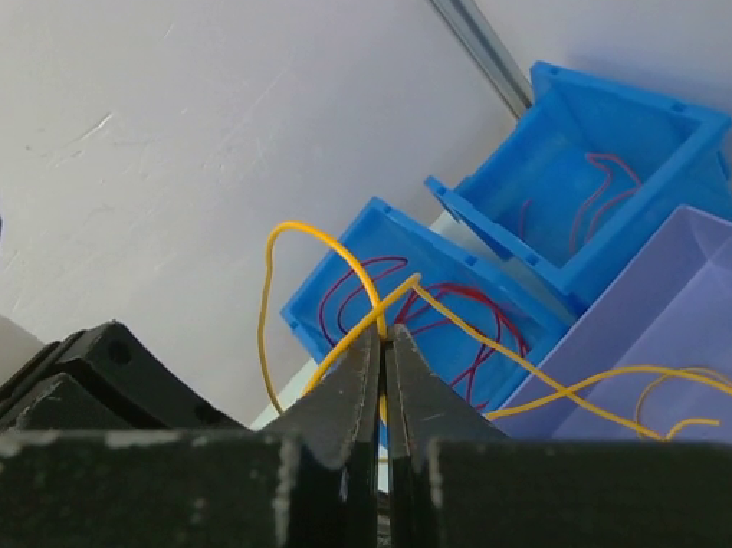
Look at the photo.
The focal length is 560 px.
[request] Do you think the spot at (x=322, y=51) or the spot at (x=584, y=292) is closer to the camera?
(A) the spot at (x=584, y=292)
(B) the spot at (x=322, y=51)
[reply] (A)
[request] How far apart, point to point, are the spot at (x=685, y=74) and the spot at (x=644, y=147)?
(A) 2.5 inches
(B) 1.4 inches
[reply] (A)
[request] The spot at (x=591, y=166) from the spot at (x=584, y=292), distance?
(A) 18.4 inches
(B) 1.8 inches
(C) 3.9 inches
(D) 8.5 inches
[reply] (D)
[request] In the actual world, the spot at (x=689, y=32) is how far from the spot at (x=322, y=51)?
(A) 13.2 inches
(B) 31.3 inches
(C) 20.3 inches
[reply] (A)
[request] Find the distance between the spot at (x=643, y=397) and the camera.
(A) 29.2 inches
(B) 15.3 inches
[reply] (B)
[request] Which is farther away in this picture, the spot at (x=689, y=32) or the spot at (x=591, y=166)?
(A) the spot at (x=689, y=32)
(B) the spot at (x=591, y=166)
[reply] (B)
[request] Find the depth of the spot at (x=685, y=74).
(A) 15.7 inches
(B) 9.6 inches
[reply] (A)
